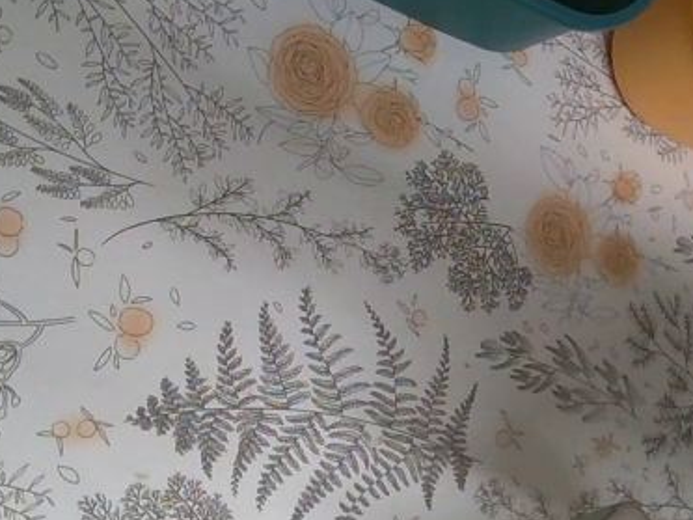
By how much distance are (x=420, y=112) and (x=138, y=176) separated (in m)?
0.132

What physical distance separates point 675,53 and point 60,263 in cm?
28.5

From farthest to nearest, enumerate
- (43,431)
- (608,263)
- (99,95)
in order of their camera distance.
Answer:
(608,263)
(99,95)
(43,431)

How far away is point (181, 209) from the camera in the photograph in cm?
28.3

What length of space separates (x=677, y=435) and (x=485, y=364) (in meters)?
0.133

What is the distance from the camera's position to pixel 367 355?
0.314m

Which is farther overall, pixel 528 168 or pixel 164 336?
pixel 528 168

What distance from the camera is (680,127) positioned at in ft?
1.257

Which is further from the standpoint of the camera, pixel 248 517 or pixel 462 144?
pixel 462 144

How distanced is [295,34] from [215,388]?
152mm

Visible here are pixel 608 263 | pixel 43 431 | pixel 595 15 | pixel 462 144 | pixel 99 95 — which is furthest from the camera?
pixel 608 263

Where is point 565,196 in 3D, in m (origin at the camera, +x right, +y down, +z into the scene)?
(0.109, -0.031, 0.372)

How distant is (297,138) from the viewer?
12.15 inches

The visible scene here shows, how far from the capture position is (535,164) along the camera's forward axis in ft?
1.198

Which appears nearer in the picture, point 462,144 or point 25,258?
point 25,258

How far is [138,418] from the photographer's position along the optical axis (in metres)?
0.268

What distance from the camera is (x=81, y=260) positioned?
0.867 ft

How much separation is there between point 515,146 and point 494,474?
0.157 m

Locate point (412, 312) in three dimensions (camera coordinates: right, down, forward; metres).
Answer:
(0.029, 0.024, 0.326)

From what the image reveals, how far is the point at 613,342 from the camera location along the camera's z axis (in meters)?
0.379

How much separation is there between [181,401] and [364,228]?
0.108 meters

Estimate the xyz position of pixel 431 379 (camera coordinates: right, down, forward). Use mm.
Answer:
(38, 54, 327)

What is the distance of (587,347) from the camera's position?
1.215ft
